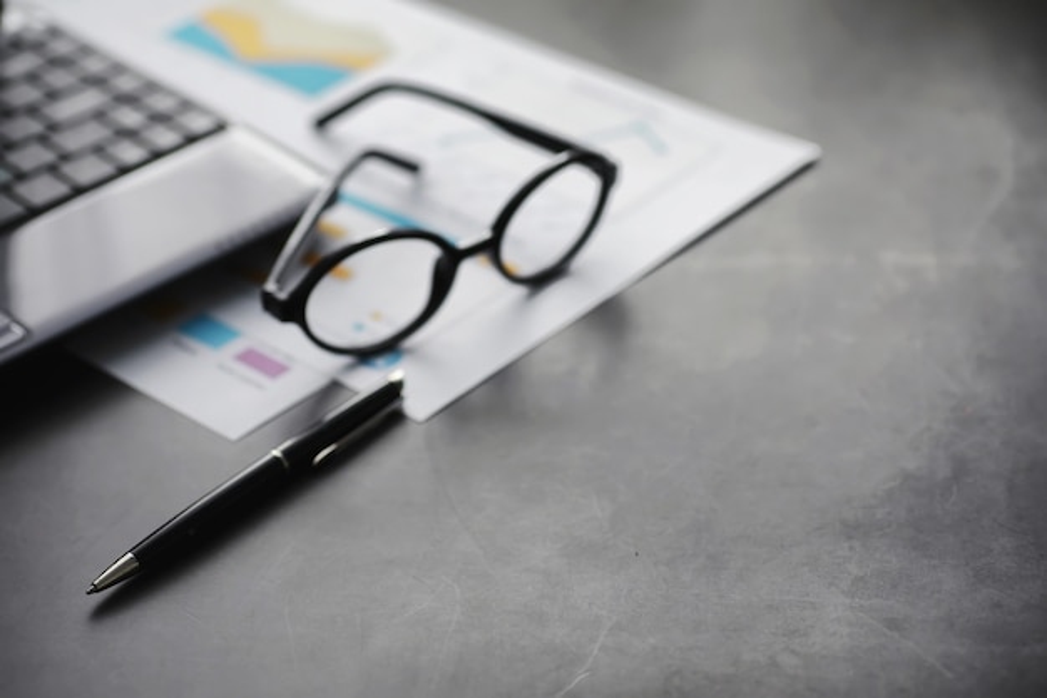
farther one between the ballpoint pen near (258, 481) and the eyeglasses near (427, 260)	the eyeglasses
the pen grip near (214, 511) width (real)	1.1 cm
gripper opening for the ballpoint pen near (258, 481)	1.1 cm
physical length of the eyeglasses near (427, 260)	13.8 cm
